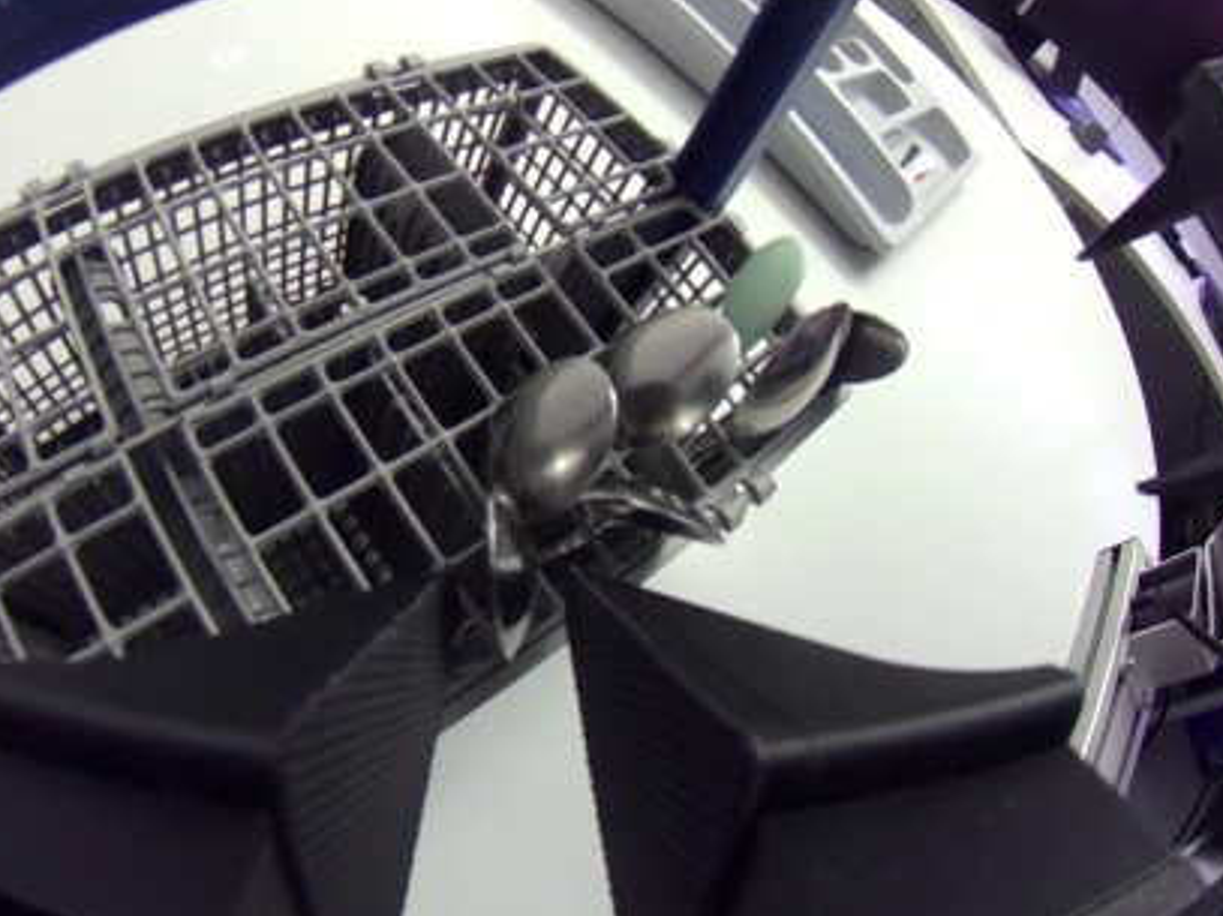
* **the spoon breadth:** 2.1 cm
* **closer: the spoon or the pale green utensil:** the spoon
